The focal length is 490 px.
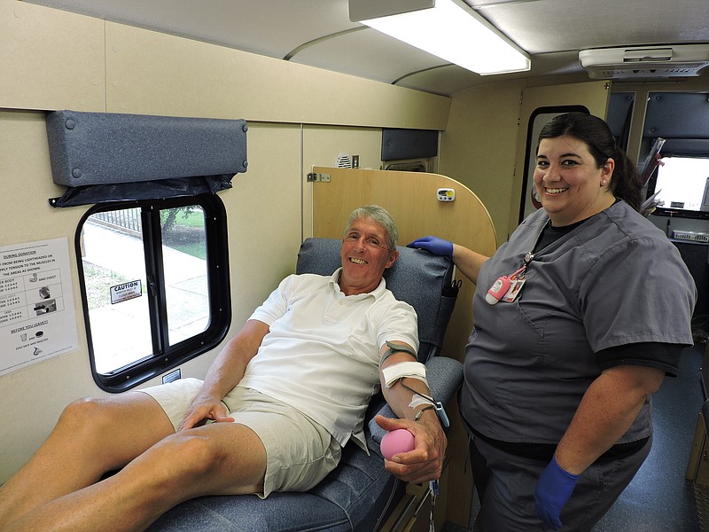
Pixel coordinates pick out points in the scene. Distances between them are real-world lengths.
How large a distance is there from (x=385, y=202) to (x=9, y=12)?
1.80 meters

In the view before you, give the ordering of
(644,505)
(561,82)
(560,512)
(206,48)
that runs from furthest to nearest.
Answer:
1. (561,82)
2. (644,505)
3. (206,48)
4. (560,512)

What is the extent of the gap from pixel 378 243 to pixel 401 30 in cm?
92

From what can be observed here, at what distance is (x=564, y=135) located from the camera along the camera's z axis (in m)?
1.68

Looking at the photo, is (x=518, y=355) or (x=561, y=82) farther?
(x=561, y=82)

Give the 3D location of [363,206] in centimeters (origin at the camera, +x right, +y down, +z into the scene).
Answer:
(5, -34, 277)

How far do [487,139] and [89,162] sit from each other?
3.74 meters

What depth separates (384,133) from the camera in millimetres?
3639

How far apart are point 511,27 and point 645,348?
5.79 feet

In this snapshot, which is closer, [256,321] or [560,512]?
[560,512]

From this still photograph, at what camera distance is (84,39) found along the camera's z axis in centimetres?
159

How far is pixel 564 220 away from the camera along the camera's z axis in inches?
68.4

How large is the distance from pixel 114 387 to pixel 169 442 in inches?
28.2

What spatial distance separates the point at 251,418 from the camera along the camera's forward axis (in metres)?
1.78

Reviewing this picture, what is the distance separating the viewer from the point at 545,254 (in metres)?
1.72

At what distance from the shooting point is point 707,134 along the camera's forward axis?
559cm

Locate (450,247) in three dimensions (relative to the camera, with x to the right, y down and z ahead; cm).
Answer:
(47, -9, 239)

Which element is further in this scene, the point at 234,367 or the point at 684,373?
the point at 684,373

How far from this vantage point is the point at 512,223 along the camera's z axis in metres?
4.71

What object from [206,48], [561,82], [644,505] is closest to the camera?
[206,48]

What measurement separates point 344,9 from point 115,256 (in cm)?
137

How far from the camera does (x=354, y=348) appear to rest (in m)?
2.05

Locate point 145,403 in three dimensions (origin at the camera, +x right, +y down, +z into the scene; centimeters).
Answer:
(-75, 50, 178)
